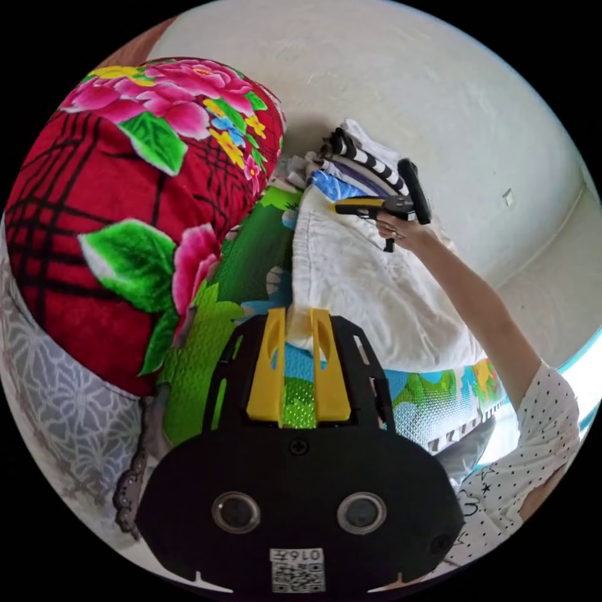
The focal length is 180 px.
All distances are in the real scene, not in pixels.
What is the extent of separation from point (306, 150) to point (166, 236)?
86.5cm

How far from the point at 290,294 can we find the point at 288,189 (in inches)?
15.29

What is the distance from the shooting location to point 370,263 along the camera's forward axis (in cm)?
37.7

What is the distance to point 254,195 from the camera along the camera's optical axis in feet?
0.918

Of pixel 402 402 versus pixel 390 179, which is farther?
pixel 390 179

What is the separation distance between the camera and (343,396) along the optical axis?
6.7cm

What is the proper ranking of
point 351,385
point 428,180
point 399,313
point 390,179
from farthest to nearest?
point 428,180 → point 390,179 → point 399,313 → point 351,385

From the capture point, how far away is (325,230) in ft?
1.210

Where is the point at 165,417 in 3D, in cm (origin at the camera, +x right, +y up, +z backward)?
(-12.4, -10.1, -11.2)

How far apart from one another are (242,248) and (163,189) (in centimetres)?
15.9

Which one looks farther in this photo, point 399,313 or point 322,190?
point 322,190

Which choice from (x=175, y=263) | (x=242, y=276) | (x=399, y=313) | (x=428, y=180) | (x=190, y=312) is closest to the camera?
(x=175, y=263)

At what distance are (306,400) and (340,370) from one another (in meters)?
0.128

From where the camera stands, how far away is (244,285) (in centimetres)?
21.4

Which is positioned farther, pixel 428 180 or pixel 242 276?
pixel 428 180

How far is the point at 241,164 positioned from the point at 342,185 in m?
0.379

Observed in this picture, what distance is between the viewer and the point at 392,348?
0.251 metres

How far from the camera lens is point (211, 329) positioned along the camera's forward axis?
16.9 cm

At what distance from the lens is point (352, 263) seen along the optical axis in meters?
0.343

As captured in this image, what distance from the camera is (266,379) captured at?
7.3cm

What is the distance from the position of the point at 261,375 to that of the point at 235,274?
0.172 m

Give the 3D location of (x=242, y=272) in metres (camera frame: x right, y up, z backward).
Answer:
(-0.078, 0.045, -0.223)

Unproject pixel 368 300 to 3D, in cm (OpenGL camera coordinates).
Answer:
(11.1, 1.0, -28.7)
